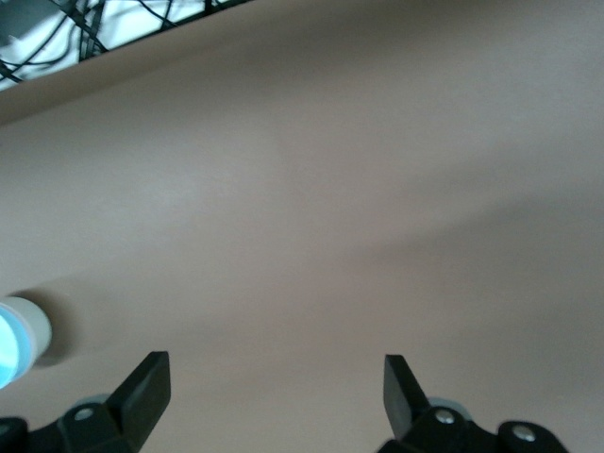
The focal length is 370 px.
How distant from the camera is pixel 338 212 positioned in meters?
0.478

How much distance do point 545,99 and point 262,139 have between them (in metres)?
0.353

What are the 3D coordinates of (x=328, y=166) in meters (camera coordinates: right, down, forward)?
(0.031, -0.079, 0.470)

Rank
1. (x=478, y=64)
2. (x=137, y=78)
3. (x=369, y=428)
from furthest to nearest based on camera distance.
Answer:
1. (x=369, y=428)
2. (x=137, y=78)
3. (x=478, y=64)

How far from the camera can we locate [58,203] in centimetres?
50.2

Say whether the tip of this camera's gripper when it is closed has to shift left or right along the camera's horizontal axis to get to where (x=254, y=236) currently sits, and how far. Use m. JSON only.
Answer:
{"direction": "left", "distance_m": 0.056}

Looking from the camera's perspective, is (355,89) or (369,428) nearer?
(355,89)

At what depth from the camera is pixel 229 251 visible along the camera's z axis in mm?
494

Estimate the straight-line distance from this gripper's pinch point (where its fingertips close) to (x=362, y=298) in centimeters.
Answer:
34.2

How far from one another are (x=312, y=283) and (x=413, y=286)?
13.5 cm

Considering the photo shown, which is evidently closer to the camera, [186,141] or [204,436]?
[186,141]

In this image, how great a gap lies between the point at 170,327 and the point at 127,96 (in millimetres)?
318

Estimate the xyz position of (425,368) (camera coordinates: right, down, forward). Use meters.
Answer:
(0.167, 0.194, 0.501)

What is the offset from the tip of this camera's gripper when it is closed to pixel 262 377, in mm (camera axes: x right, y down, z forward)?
(-48, 154, 355)

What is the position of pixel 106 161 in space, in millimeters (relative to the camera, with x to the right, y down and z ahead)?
(-267, -89, 489)

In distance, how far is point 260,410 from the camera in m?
0.527

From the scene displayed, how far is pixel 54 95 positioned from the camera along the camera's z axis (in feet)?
1.581

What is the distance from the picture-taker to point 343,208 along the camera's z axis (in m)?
0.477

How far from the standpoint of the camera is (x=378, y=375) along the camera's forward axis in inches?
19.96

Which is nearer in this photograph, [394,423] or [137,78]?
[394,423]

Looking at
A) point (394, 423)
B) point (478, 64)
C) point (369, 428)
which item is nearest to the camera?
point (394, 423)

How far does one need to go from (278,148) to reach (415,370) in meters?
0.354

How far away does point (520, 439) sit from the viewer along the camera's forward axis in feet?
0.302

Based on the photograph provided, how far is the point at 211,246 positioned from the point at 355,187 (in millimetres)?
208

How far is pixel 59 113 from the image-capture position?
19.08 inches

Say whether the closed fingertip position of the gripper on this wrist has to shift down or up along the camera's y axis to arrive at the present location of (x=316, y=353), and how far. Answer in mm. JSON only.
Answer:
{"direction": "down", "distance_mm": 115}

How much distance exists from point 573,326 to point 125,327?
2.020 ft
